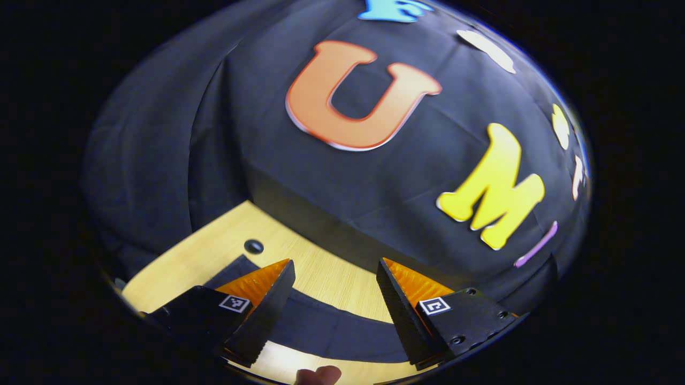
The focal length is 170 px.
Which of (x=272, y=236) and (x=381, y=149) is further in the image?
(x=272, y=236)

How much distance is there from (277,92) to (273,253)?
1.629ft

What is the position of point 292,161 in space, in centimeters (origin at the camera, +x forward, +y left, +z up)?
(40.4, 12.1, 9.7)

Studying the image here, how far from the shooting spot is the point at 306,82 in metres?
0.321

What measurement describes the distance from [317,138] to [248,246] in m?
0.373

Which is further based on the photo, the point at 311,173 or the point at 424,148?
the point at 311,173

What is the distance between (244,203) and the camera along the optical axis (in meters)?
0.532

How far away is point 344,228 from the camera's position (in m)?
0.450

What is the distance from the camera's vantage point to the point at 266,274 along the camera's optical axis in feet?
0.346

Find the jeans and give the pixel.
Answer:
(332, 328)

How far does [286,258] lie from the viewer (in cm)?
44.8

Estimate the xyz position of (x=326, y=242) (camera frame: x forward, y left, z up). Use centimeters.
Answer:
(51.5, 4.8, -16.4)

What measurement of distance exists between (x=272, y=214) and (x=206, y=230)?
23.1 centimetres

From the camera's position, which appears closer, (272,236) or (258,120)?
(258,120)

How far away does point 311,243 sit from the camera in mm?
544

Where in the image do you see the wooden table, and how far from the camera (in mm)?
[327,275], 462 mm

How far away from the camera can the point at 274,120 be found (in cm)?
36.9

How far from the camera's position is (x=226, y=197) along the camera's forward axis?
540 mm

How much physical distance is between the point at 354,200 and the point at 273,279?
1.066 ft
